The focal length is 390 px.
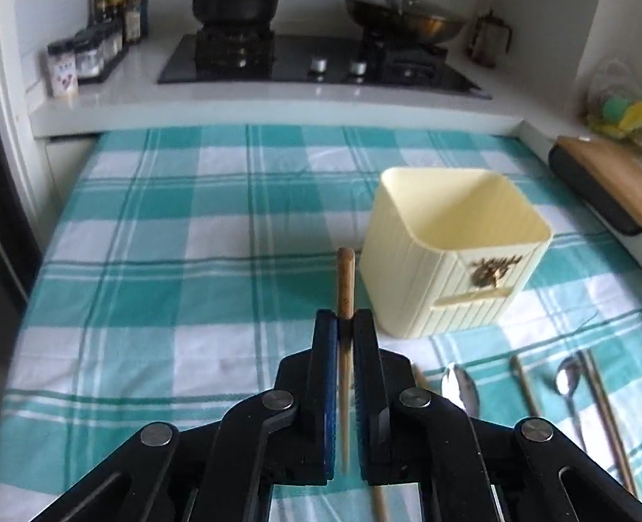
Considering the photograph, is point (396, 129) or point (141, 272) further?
point (396, 129)

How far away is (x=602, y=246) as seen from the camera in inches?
21.45

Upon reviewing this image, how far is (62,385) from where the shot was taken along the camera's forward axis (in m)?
0.30

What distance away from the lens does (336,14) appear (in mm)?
1049

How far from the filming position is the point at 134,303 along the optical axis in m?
0.38

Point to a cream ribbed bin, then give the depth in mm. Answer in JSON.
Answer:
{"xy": [455, 274], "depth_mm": 330}

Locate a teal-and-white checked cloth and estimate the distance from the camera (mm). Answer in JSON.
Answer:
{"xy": [217, 246], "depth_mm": 459}

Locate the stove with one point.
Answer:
(319,58)

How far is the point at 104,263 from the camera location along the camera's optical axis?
1.358ft

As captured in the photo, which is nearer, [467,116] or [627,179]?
[627,179]

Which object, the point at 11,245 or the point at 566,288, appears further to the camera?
the point at 11,245

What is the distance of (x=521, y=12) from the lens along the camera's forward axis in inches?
36.78

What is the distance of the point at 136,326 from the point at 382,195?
0.28 meters

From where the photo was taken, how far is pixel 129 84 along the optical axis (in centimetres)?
66.0

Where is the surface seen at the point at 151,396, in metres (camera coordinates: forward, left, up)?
(0.314, 0.151, -0.124)

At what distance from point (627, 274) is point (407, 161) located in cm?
43.3

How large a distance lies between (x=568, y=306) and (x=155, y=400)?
492 millimetres

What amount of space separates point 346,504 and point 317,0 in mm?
1229

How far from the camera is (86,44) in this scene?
1.952 ft

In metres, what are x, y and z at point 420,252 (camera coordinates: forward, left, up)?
(0.317, -0.082, 0.006)
